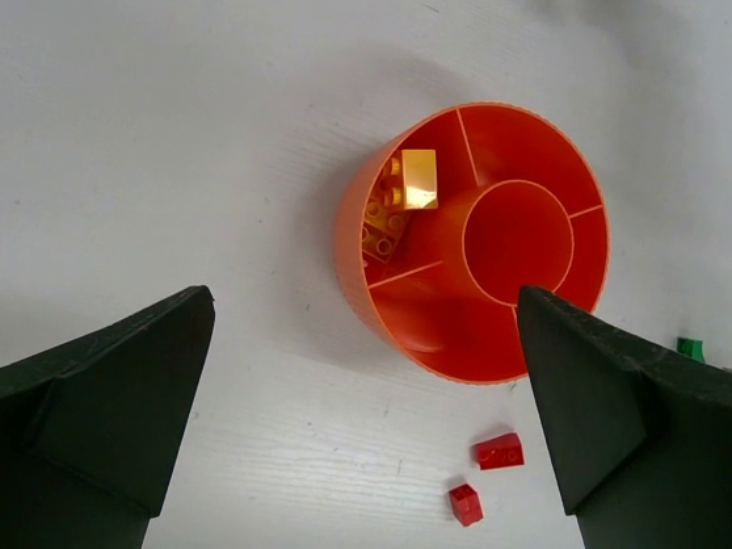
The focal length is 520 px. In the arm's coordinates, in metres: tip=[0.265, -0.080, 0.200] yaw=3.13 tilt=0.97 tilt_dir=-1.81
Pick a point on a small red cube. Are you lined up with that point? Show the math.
Small red cube: pixel (466, 508)
Going straight down, the gripper lands at: (283, 281)
Error right in the picture ≈ 0.124 m
Error up in the picture ≈ -0.160 m
Picture right, in the arm's axes = (cos(yaw), sin(yaw)) = (cos(3.13), sin(3.13)) = (-1.000, 0.012)
Picture up, in the arm's axes = (-sin(yaw), cos(yaw)) = (-0.012, -1.000)
Move = error right × picture right + error up × picture up = 0.124 × (-1.000, 0.012) + (-0.160) × (-0.012, -1.000) = (-0.122, 0.161) m
New position = tip + move = (0.265, -0.080) + (-0.122, 0.161) = (0.143, 0.081) m
Distance to move = √((-0.122)² + 0.161²) = 0.202 m
Lined up (within 0.02 m)? 0.202 ≥ 0.02, so no
